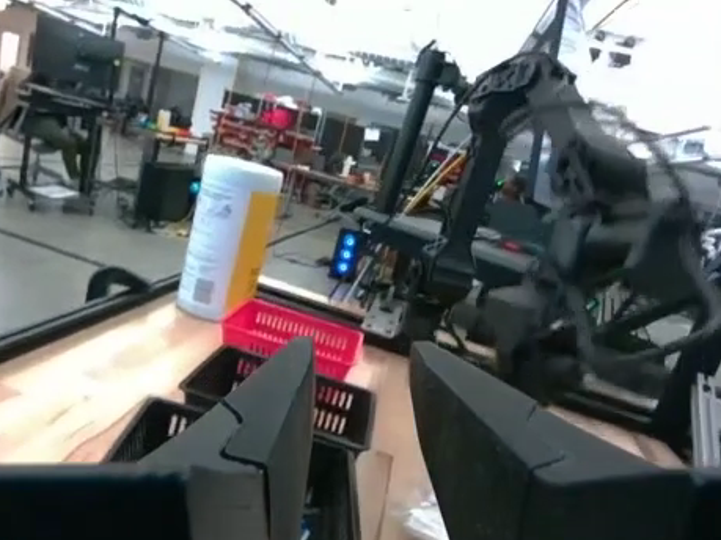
What is the depth value of pixel (7, 234)?
[A] 6.0 feet
[B] 8.5 feet
[C] 12.0 feet
[D] 16.9 feet
=> [B] 8.5 feet
Based on this photo, what's the distance between pixel (669, 393) and pixel (380, 116)?
[A] 5.8 feet
[B] 54.5 feet
[C] 25.8 feet
[D] 12.2 feet
=> [D] 12.2 feet
Estimate the camera's range to pixel (318, 507).
[A] 4.9 feet
[B] 1.1 feet
[C] 2.4 feet
[D] 10.3 feet
=> [B] 1.1 feet
